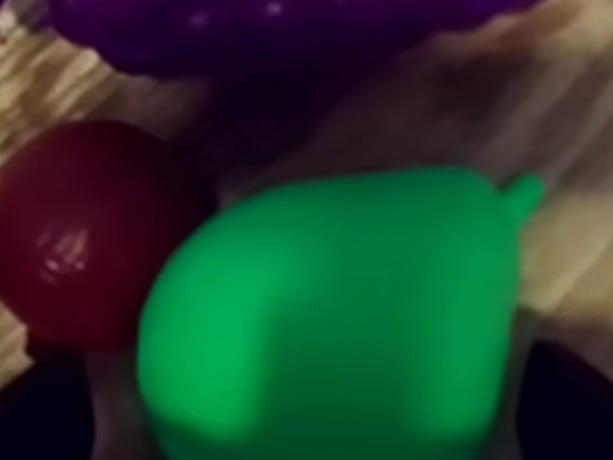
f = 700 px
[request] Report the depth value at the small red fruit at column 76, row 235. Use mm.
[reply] ~125 mm
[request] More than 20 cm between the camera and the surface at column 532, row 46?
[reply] no
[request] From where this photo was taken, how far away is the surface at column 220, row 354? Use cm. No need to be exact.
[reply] ~11 cm
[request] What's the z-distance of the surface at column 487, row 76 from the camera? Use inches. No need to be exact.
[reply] ~6 in
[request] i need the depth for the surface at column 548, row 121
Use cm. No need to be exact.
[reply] ~16 cm
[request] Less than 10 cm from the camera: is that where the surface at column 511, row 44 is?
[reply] no
